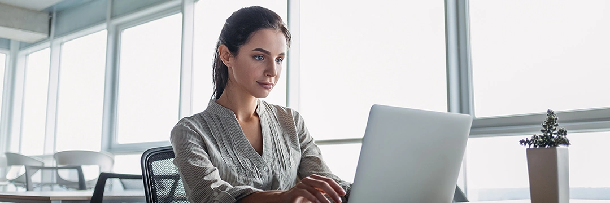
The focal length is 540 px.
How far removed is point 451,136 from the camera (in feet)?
3.79

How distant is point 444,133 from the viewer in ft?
3.71

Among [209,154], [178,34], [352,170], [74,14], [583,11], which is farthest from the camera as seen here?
[74,14]

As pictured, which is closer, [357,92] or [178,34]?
[357,92]

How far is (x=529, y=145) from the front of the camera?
4.23 feet

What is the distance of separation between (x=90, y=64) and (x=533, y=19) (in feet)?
15.6

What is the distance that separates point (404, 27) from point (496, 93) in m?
0.75

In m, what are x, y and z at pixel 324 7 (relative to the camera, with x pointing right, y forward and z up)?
(0.14, 3.84, 0.67)

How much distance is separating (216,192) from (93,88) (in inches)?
202

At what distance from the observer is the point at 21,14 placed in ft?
20.5

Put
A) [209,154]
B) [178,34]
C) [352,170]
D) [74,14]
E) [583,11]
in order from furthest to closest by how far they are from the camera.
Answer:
[74,14], [178,34], [352,170], [583,11], [209,154]

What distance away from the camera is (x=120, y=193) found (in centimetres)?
240

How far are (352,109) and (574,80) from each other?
1.43 m

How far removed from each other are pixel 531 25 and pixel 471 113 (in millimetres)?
542

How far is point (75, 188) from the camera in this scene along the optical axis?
11.3ft

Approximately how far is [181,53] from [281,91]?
1.14 m

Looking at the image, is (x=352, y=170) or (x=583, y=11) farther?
(x=352, y=170)

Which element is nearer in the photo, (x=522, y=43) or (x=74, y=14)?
(x=522, y=43)

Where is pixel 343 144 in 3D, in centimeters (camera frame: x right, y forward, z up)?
(26, 356, -28)

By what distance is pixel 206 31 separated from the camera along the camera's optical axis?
4.67 metres

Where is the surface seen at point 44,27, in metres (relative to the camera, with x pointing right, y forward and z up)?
(-3.09, 6.38, 0.88)

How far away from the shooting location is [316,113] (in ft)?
12.6

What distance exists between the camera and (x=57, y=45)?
21.0 ft
